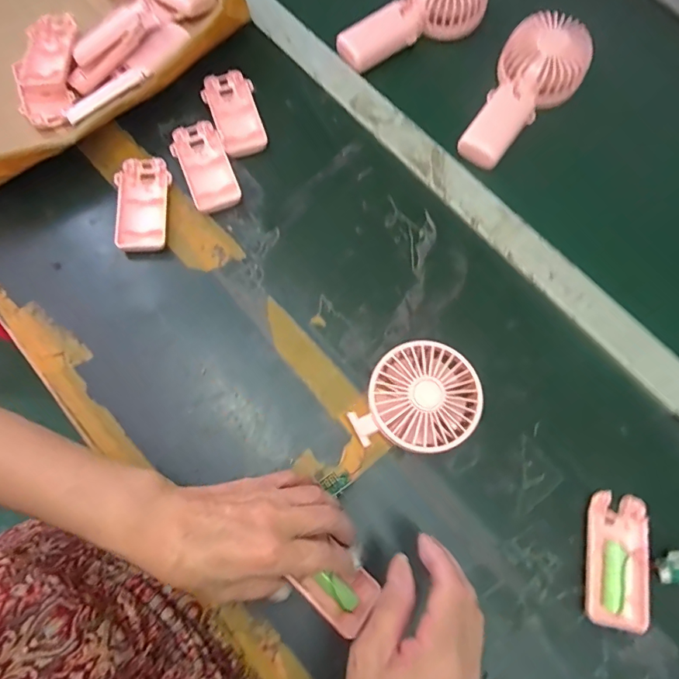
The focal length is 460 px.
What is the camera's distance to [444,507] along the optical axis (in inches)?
14.98

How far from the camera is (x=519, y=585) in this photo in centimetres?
36.1

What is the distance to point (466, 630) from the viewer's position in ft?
0.848

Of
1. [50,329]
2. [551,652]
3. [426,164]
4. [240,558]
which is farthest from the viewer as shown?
[426,164]

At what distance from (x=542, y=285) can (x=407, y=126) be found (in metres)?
0.217

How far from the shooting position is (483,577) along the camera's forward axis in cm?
36.0

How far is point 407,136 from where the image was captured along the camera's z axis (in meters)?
0.491

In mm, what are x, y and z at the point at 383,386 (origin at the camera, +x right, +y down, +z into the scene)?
(35, 37, 365)

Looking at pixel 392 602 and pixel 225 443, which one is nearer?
pixel 392 602

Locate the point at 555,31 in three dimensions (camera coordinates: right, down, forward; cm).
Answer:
(22.4, -32.1, 49.6)

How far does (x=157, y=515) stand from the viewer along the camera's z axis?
27.4 centimetres

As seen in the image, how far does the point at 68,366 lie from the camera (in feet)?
1.288

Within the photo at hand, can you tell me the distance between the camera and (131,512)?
10.73 inches

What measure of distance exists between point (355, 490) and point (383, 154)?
0.337 metres

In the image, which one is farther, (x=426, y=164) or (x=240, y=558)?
(x=426, y=164)

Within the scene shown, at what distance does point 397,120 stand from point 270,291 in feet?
0.775

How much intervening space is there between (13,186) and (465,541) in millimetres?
526

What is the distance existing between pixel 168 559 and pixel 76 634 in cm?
5.8

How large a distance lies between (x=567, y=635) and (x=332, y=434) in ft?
0.771

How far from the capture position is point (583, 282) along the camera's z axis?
441mm

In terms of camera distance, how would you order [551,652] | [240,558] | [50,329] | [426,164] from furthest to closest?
[426,164]
[50,329]
[551,652]
[240,558]

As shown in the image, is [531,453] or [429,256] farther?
[429,256]

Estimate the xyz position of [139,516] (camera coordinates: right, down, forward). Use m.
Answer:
(-0.122, 0.108, 0.272)
